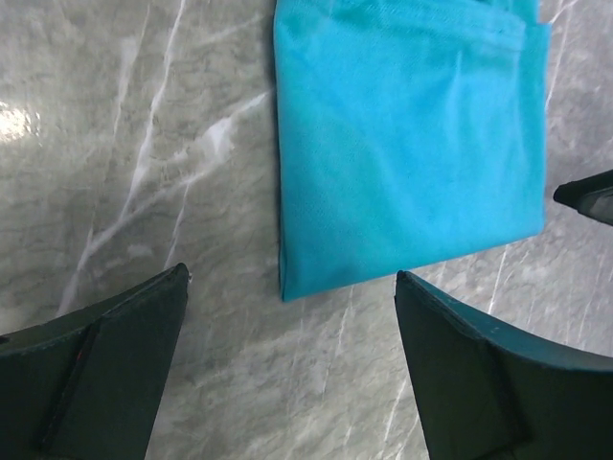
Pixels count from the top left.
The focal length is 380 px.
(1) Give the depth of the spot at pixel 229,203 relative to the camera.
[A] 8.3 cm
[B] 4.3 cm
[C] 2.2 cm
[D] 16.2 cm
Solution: D
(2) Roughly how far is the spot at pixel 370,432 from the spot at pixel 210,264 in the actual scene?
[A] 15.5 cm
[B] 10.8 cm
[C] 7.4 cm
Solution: A
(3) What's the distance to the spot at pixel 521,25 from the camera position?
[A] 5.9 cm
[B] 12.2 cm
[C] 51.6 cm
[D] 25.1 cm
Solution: D
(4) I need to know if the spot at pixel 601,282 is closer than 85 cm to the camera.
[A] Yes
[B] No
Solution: A
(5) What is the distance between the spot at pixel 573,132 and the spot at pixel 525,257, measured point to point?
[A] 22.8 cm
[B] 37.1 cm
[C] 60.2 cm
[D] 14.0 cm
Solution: D
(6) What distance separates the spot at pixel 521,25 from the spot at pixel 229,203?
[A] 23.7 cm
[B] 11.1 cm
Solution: A
